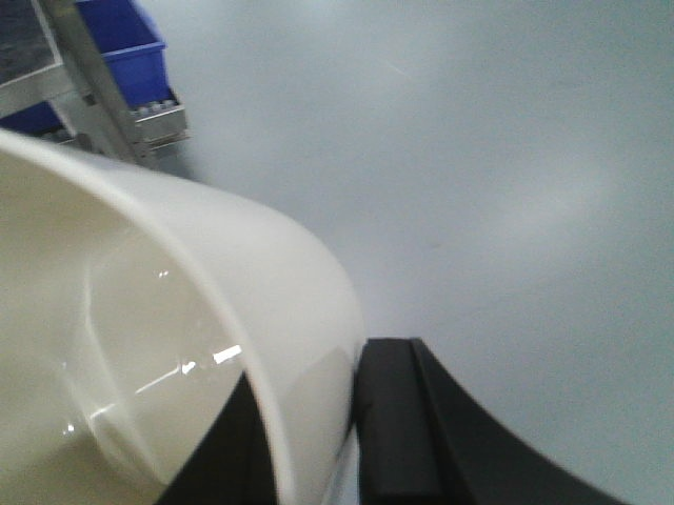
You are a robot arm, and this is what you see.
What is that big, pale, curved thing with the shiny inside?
It looks like a cream-white, rounded container, only partly in view.

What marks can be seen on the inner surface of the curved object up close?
Bright, streaky light reflections

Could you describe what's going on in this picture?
A large object with a rounded rim fills the lower left, right next to some black parts that look like a gripper. Behind it is a broad, plain grey-green surface, with a metal frame and something blue in the top left corner.

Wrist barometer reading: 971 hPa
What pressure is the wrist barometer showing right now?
971 hPa

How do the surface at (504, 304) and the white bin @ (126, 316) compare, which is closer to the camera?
the white bin @ (126, 316)

